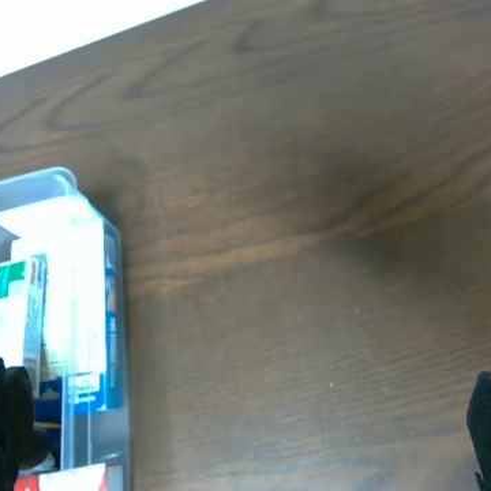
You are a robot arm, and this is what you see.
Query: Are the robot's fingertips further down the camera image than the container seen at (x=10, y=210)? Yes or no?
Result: yes
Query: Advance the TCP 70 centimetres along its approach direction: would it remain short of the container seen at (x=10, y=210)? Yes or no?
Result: no
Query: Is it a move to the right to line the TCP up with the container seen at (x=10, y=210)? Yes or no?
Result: no
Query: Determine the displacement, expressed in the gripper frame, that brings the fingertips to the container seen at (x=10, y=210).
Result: 21.8 centimetres to the left; 6.7 centimetres down; 30.0 centimetres forward
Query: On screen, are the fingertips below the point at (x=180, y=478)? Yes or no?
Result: no
